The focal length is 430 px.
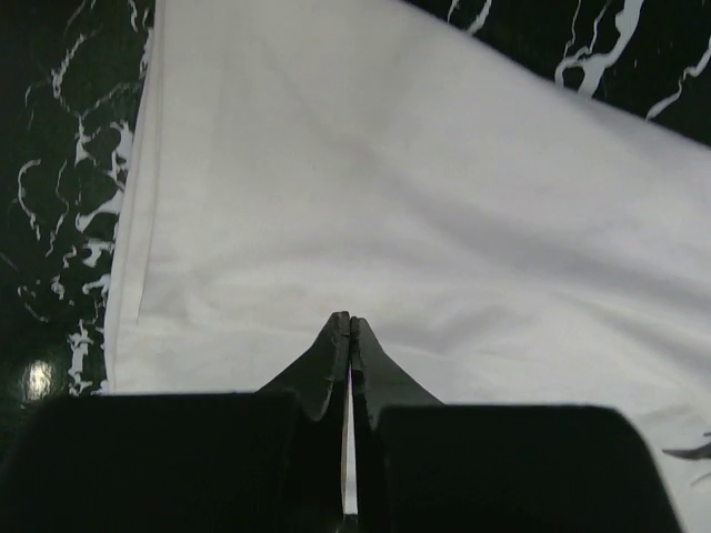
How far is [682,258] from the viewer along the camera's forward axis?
21.1 cm

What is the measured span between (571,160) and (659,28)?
0.178 ft

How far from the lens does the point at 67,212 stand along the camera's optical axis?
19.4cm

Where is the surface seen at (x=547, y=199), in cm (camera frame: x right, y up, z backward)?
(8.5, 3.2, -19.2)

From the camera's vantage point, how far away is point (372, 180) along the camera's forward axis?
185mm

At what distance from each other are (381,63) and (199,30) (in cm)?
6.7

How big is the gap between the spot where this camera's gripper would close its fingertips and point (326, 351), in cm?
4.3

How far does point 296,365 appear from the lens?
0.097m

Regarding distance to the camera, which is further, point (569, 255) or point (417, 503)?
point (569, 255)

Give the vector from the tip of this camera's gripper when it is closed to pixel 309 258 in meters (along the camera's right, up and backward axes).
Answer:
(-0.021, 0.025, -0.056)

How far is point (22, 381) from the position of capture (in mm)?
253

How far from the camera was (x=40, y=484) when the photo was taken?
0.099 feet

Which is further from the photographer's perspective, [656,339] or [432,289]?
[656,339]

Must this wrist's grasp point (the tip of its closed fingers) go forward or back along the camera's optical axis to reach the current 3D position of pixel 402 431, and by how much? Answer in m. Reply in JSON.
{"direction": "back", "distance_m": 0.116}

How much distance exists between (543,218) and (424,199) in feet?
0.185

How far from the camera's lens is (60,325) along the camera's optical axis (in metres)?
0.230

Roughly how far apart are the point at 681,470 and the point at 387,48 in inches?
14.47

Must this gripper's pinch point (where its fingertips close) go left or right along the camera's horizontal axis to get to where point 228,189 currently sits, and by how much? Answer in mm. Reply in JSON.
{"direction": "left", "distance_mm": 53}

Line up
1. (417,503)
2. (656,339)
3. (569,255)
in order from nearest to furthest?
1. (417,503)
2. (569,255)
3. (656,339)

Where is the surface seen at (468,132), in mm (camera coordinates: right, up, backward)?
(45, 56, -176)

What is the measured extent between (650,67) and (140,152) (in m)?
0.209

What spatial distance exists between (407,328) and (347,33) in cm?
14.3

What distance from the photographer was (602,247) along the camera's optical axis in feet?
0.675

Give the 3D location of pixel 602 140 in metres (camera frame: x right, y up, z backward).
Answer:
(0.102, 0.054, -0.178)

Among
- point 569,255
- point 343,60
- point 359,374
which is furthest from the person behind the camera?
point 569,255

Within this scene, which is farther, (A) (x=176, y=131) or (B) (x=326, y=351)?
(A) (x=176, y=131)

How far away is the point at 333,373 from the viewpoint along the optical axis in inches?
3.64
